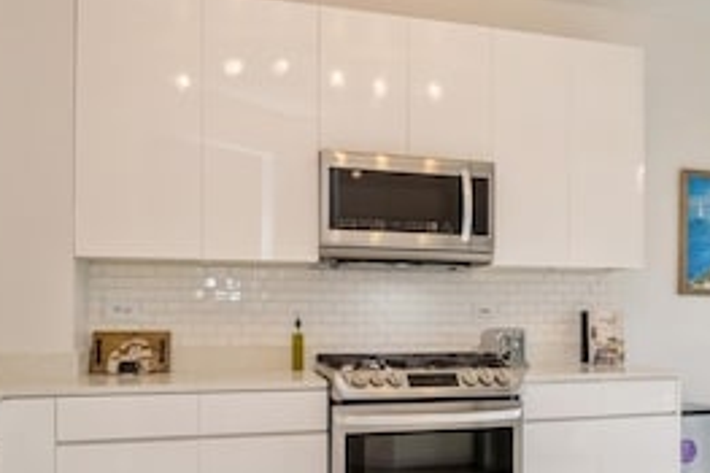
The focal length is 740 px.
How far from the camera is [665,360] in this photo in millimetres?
3888

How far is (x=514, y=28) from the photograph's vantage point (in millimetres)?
3880

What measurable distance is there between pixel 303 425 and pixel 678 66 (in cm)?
289

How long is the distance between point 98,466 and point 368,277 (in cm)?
143

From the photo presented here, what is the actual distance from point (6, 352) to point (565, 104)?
2.62 metres

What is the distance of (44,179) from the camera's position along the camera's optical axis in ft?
10.3

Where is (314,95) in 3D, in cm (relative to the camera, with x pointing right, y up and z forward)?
(-14, 58, 332)

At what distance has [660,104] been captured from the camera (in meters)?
4.01

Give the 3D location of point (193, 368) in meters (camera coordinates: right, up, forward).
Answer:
(-0.68, -0.60, 3.38)

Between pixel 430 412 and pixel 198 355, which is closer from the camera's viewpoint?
pixel 430 412

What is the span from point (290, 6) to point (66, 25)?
863mm

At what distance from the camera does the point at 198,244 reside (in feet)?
10.4

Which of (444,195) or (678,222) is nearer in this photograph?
(444,195)

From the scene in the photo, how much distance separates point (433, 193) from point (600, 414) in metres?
1.25

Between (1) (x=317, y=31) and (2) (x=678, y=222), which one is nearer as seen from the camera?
(1) (x=317, y=31)

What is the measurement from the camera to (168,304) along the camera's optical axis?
3437mm

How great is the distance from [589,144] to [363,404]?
1716 millimetres

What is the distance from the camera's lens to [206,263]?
340 centimetres

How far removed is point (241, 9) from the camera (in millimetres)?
3292

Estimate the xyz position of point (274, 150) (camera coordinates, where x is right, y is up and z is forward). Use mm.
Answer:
(-307, 345, 3258)

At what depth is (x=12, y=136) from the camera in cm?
315
